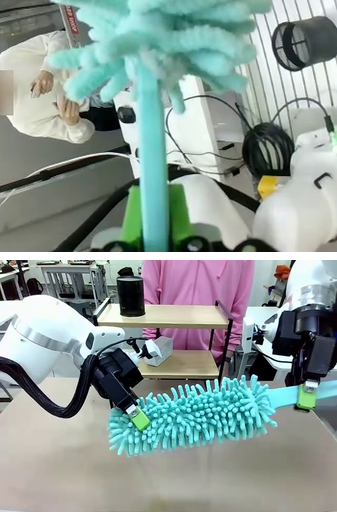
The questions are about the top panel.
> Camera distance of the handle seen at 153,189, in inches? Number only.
4.7
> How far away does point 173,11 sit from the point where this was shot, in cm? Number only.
11.1
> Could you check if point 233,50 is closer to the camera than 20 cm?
yes
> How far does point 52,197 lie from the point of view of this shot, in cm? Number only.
247.8
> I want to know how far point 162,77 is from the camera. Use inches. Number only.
4.6
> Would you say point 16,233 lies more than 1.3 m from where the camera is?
yes
